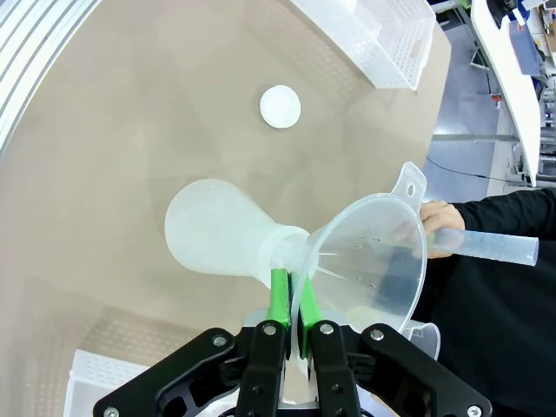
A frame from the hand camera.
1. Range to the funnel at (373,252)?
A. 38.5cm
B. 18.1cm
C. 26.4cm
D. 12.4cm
B. 18.1cm
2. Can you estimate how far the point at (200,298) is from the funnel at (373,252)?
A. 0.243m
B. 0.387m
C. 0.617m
A. 0.243m
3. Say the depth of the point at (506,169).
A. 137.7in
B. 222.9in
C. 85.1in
A. 137.7in
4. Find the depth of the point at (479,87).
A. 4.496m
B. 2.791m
B. 2.791m
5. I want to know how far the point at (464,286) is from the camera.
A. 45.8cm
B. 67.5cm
A. 45.8cm
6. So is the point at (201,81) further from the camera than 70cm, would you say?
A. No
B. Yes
A. No
